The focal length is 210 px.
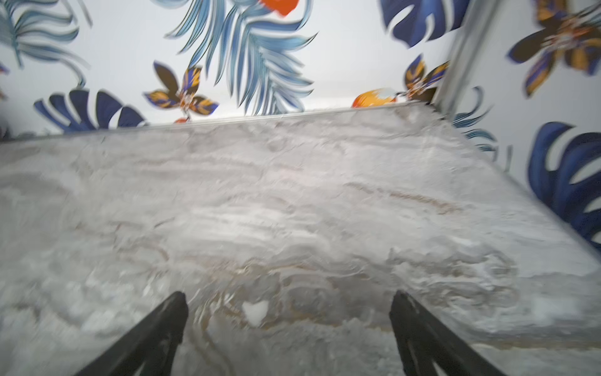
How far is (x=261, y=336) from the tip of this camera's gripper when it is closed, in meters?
0.088

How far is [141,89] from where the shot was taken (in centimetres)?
40.0

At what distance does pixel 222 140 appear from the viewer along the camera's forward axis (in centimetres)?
35.5

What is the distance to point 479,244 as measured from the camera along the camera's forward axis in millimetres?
202

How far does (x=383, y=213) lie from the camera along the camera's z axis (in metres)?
0.233

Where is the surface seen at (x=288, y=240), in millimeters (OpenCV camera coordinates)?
(-3, 54, 214)

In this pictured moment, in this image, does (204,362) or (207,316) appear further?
(207,316)

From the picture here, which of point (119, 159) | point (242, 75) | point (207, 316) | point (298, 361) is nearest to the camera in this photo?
point (298, 361)

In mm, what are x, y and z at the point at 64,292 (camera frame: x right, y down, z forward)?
(-206, 92, 190)

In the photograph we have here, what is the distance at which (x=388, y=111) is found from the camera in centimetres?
39.7

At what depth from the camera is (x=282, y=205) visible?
249 millimetres

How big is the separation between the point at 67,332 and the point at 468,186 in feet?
1.374

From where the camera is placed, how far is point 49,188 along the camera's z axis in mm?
291

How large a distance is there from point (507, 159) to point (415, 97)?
20.4 centimetres

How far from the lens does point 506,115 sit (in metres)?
0.277

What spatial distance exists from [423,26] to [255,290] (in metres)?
0.469

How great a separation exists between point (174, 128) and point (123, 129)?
0.101 meters

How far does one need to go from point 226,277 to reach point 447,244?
212mm

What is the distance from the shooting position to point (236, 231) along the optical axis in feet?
0.741

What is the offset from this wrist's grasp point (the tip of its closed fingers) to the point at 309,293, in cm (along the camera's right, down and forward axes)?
(1.5, 3.6, 8.3)

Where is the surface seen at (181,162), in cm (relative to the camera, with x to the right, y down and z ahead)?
(-16.6, -3.1, 31.8)

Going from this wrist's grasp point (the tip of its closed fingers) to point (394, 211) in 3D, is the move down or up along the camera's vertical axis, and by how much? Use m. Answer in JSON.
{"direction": "up", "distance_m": 0.022}

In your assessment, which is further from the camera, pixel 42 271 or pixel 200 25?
pixel 200 25

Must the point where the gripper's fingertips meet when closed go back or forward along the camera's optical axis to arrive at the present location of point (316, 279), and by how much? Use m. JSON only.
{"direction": "forward", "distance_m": 0.091}

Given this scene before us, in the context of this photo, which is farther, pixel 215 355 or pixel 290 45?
pixel 290 45

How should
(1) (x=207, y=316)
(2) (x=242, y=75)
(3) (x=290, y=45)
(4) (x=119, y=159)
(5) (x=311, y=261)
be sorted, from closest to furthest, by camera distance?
(1) (x=207, y=316) → (5) (x=311, y=261) → (4) (x=119, y=159) → (3) (x=290, y=45) → (2) (x=242, y=75)

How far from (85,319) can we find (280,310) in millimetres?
162
